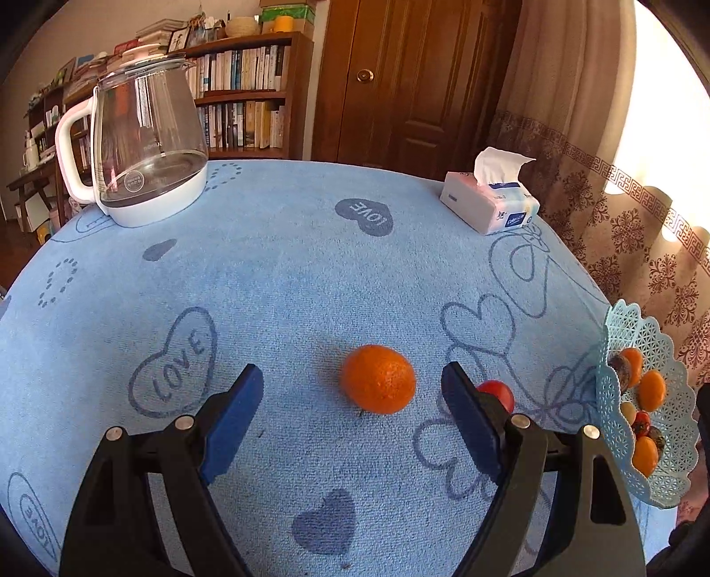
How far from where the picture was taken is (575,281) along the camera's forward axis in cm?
26.9

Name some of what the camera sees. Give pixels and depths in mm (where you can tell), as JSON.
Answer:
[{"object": "cherry tomato", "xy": [499, 393]}, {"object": "lattice basket", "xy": [674, 480]}, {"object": "mandarin", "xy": [378, 378], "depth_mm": 124}]

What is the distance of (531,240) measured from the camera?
0.319 meters

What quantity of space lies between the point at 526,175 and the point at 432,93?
57.0 centimetres

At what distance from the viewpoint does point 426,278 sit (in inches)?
8.91

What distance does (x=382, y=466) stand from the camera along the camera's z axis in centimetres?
12.2

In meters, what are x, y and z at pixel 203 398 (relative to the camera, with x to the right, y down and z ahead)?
(-0.085, 0.060, 0.131)

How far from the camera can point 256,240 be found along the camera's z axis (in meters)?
0.231

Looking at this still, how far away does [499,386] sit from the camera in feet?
0.448

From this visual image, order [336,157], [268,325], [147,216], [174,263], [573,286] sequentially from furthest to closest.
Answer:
[336,157] → [573,286] → [147,216] → [174,263] → [268,325]

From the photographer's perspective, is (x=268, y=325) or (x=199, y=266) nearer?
(x=268, y=325)

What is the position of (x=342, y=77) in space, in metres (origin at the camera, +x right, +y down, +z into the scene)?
(-0.042, -0.953, 0.932)

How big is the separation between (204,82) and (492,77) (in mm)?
1289

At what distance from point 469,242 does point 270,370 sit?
0.244m

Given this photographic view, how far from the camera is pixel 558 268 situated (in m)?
0.281

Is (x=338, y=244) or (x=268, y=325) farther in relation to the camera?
(x=338, y=244)

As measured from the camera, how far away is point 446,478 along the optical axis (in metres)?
0.118

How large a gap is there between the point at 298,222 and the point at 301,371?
15.8 cm
